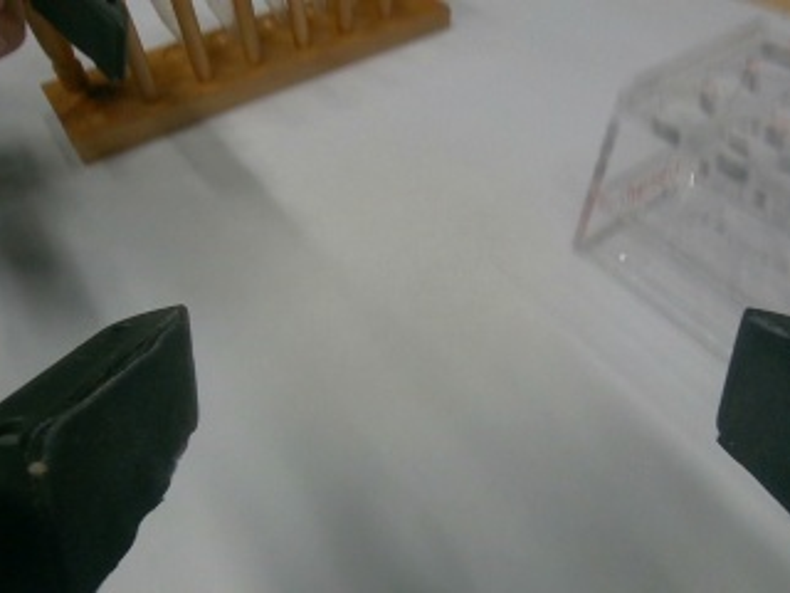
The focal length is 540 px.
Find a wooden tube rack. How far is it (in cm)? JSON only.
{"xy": [193, 77], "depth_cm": 29.5}
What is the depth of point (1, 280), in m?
0.22
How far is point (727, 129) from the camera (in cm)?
16.4
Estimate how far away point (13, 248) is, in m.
0.23
